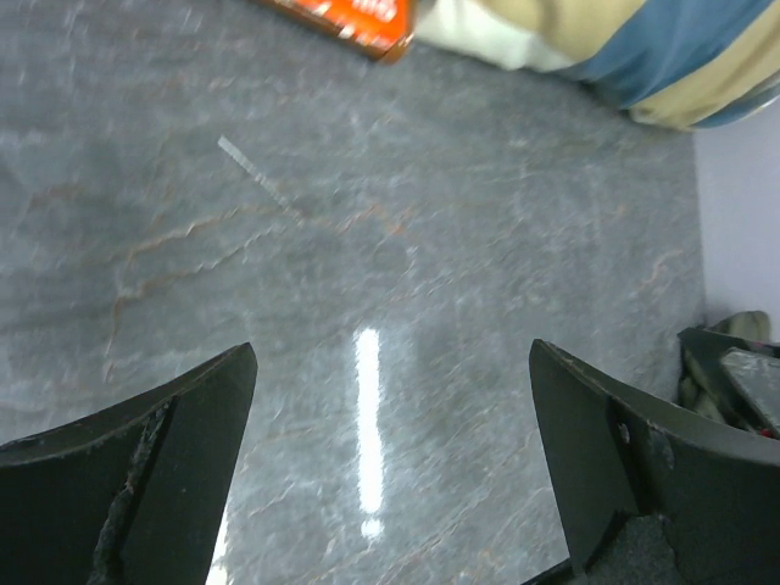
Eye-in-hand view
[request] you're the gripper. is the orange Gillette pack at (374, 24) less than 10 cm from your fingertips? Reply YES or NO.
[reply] NO
